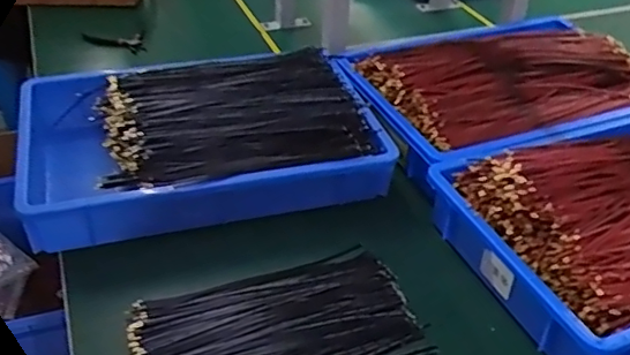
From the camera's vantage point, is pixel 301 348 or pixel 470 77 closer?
pixel 301 348

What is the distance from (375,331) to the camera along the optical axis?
657 mm

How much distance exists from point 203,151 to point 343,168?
157mm

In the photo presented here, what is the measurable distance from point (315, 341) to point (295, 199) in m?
0.184

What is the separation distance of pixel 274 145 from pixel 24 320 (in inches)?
20.55

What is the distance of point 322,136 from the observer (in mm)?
767

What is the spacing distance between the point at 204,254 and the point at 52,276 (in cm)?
51.1

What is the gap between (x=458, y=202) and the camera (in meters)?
0.762

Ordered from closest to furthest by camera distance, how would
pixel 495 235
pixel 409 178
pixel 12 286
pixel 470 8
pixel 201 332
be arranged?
pixel 201 332
pixel 495 235
pixel 409 178
pixel 12 286
pixel 470 8

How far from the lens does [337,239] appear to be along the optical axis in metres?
0.770

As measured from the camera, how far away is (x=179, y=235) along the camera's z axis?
75.0 cm

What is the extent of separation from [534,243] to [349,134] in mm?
243

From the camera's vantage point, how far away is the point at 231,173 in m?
0.730

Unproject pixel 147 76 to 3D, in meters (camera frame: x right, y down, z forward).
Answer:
(-0.206, -0.124, 0.815)

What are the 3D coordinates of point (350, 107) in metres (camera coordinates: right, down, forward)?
(0.042, -0.084, 0.799)

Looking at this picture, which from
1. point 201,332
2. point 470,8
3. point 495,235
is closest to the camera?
point 201,332

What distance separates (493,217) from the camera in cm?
71.1

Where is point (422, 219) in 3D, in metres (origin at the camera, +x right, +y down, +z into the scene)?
(0.133, 0.052, 0.818)

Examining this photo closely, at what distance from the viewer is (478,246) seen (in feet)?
2.425

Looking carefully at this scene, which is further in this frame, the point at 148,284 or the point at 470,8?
the point at 470,8

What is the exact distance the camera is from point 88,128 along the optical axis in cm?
85.1

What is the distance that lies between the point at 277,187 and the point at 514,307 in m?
0.281

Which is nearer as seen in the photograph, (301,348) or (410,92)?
(301,348)
